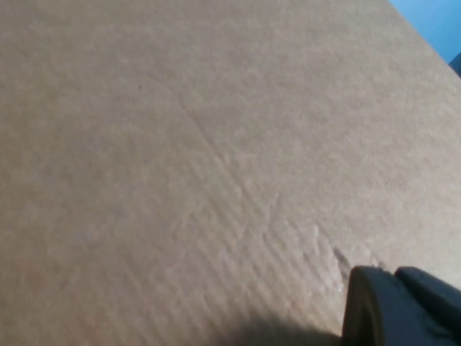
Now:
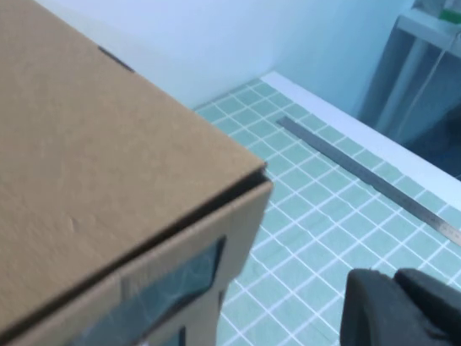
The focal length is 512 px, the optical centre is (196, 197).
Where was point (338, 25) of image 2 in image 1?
[424, 28]
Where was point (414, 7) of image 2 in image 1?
out of view
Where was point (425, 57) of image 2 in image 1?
out of view
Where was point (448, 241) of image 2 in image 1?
out of view
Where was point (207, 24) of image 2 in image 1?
out of view
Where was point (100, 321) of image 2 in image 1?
out of view
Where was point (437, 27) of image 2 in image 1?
out of view
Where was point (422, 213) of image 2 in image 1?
out of view
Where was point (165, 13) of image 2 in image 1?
out of view
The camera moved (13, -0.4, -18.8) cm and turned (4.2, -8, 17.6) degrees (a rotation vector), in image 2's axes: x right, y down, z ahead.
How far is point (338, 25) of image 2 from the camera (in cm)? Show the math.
Match in image 1: (424, 28)
Lens distortion: small
Without the rotation = (424, 28) rotated by (-4.2, 8, -17.6) degrees = (446, -16)
Parallax in x = 446 - 338 = 108 px
Pixels from centre = 446 - 196 = 250 px
Depth = (focal length * move right - pixels from centre * move ahead) / parallax = (512 * 13 - 250 * (-18.8)) / 108 = (6656 - (-4700)) / 108 = 11356 / 108 = 105.1 cm
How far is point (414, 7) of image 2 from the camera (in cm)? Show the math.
Match in image 1: out of view, so can't triangulate
Estimated depth ~ 123.3 cm
